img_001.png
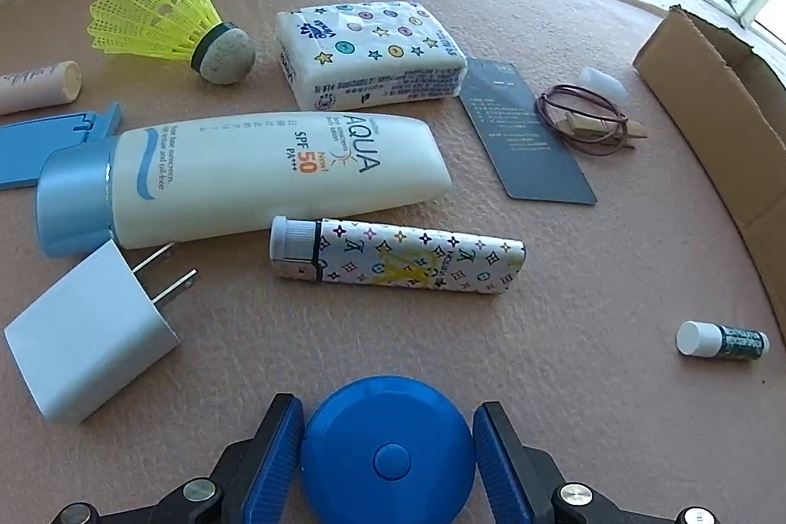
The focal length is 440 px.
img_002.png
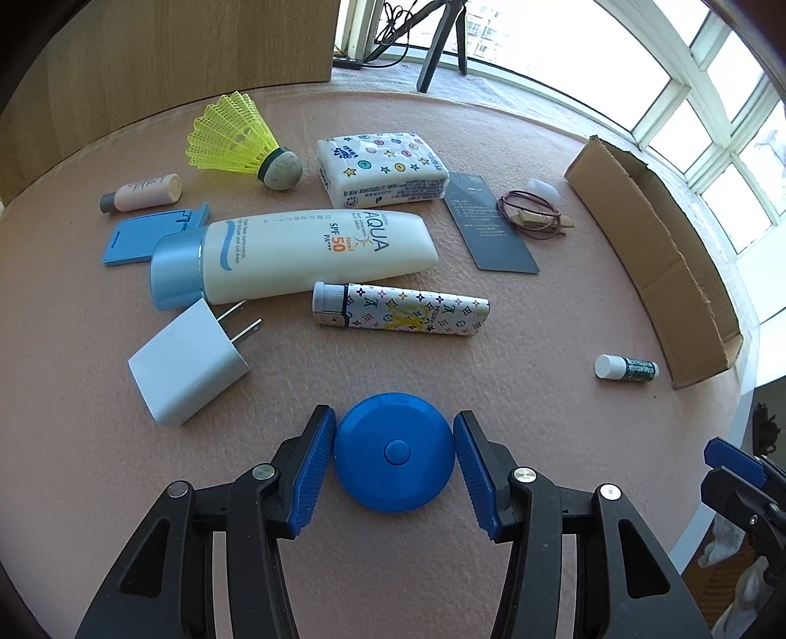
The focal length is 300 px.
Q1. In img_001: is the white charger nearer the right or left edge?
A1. Left.

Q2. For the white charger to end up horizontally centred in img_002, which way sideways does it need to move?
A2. Right.

